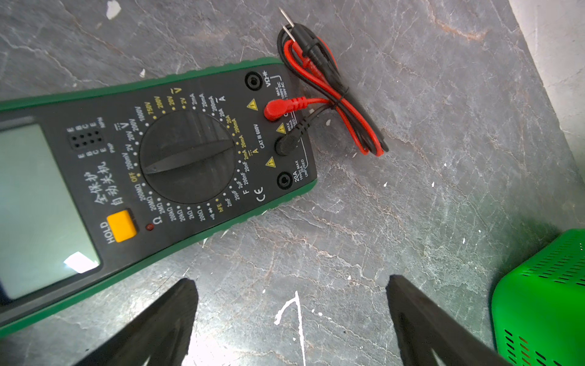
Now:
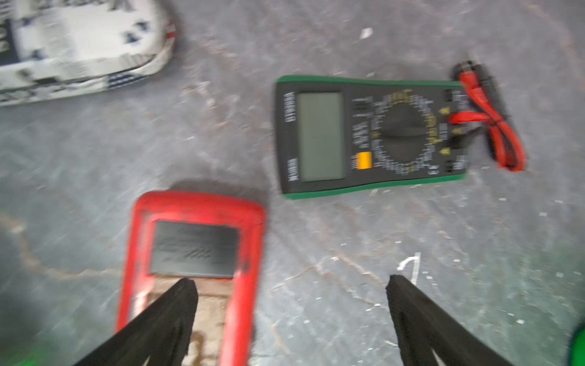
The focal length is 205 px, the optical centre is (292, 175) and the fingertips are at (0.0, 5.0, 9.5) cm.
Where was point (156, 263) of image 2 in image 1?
out of view
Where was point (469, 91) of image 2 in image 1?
[294, 66]
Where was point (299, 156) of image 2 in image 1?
out of view
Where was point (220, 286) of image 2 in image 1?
out of view
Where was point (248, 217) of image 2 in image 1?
out of view
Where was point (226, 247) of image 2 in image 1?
out of view
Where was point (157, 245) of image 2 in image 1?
out of view
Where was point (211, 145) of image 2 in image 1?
out of view
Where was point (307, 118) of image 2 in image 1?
out of view
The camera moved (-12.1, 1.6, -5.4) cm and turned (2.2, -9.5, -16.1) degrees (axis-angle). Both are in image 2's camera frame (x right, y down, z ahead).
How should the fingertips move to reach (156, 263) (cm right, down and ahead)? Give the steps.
In image 1: out of view, so can't triangulate
Depth ≈ 13.1 cm
Right of the camera ≈ -8.7 cm
Down from the camera ≈ 5.3 cm
From the fingertips = (right, down, depth) − fingertips = (-8.7, 5.3, 13.1) − (0.0, 5.0, 9.5) = (-8.7, 0.3, 3.6) cm
Would closing now pinch that exact spot? no
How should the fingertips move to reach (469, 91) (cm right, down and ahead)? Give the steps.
In image 1: (294, 66)
Lens distortion: small
With the camera's turn undone = (294, 66) rotated by (-2.2, 9.5, 16.1) degrees = (357, 83)
Parallax in x = 357 − 469 = -112 px
Pixels from centre = 357 − 292 = 65 px
Depth = (focal length × move right − pixels from centre × move ahead) / parallax = (205 × (-12.1) − 65 × (-5.4)) / (-112) = (-2480.5 − (-351)) / (-112) = -2129.5 / (-112) = 19.0 cm
Right of the camera ≈ 16.5 cm
Down from the camera ≈ -7.2 cm
From the fingertips = (right, down, depth) − fingertips = (16.5, -7.2, 19.0) − (0.0, 5.0, 9.5) = (16.5, -12.2, 9.5) cm
Would closing now pinch that exact spot? no
